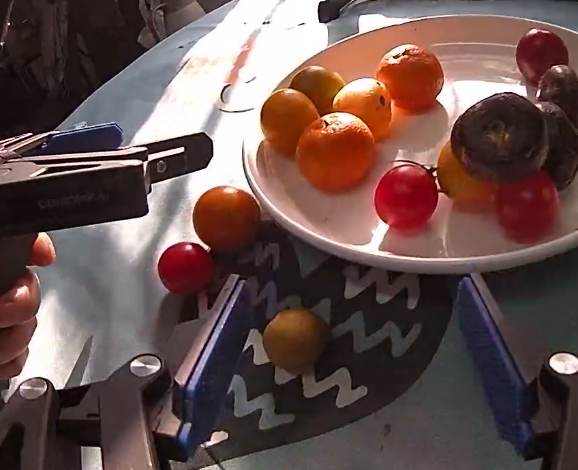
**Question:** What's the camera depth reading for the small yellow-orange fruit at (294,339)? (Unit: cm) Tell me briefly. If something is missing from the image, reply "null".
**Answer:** Its depth is about 17.0 centimeters.

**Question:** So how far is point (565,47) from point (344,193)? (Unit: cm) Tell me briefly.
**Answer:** They're about 18.7 centimeters apart.

